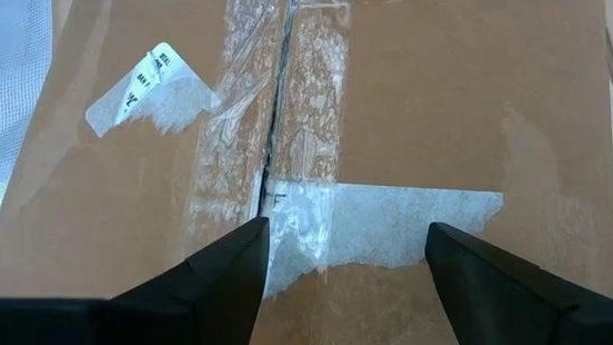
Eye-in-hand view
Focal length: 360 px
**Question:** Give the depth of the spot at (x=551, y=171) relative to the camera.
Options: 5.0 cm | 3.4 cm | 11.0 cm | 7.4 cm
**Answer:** 11.0 cm

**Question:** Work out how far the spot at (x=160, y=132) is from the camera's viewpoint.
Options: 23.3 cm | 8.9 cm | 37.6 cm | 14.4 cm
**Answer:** 14.4 cm

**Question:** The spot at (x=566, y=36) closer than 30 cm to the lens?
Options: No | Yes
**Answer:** Yes

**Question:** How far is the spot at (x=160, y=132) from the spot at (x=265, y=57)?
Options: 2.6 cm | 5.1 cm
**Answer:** 5.1 cm

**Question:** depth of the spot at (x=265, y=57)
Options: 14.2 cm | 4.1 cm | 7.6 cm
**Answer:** 14.2 cm

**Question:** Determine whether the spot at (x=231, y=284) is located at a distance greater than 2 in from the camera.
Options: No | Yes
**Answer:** Yes

